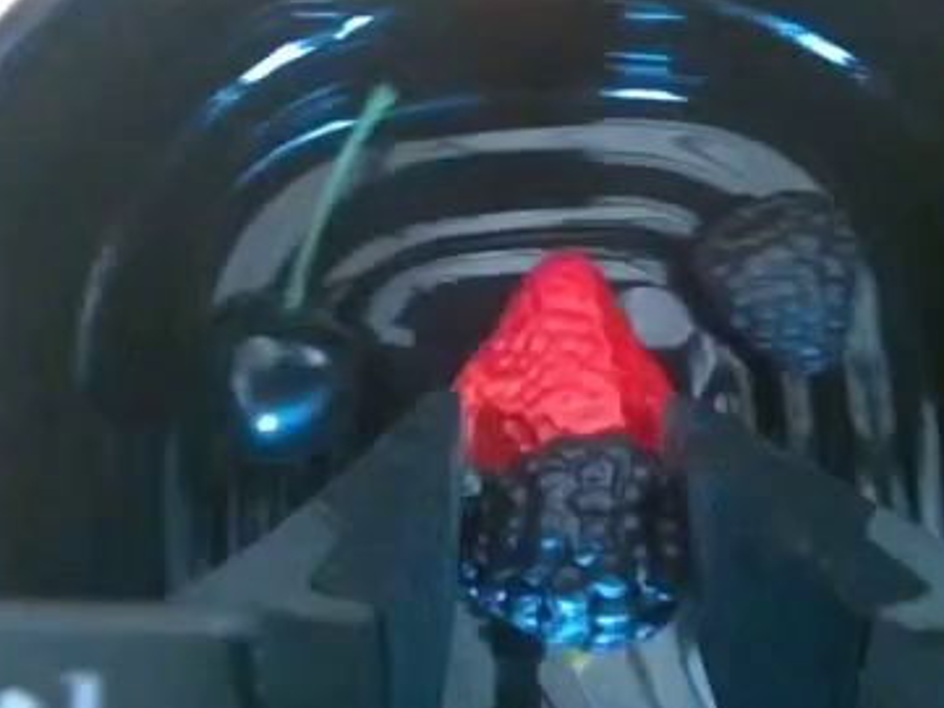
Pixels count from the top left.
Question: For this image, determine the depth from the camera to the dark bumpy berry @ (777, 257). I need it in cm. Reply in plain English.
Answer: The estimated depth of the dark bumpy berry @ (777, 257) from the camera is 12.2 centimeters.

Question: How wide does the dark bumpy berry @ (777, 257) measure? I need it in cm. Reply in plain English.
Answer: In reality, the dark bumpy berry @ (777, 257) is 2.2 centimeters wide.

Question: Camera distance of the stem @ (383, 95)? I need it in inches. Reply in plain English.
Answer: Seen from the camera, the stem @ (383, 95) lies at a depth of 4.7 inches.

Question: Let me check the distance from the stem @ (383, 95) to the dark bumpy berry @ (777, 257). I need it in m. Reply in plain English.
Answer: The stem @ (383, 95) and the dark bumpy berry @ (777, 257) are 0.060 meters apart.

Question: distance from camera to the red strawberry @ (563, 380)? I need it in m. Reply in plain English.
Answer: Seen from the camera, the red strawberry @ (563, 380) lies at a depth of 0.107 meters.

